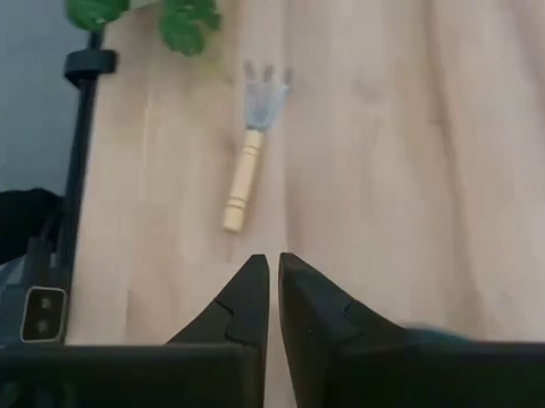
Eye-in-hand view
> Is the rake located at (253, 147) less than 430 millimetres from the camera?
yep
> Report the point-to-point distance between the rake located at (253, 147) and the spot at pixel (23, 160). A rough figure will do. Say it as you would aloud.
one thousand three hundred thirty-two millimetres
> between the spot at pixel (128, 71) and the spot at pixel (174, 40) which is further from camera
the spot at pixel (128, 71)
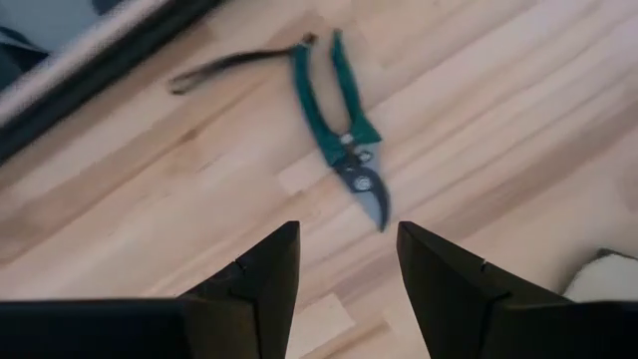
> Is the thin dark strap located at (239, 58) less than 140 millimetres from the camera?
nope
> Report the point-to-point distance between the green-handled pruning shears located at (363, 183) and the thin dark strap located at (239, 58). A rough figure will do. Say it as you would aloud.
one hundred forty-two millimetres
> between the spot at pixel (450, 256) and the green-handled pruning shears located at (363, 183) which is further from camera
the green-handled pruning shears located at (363, 183)
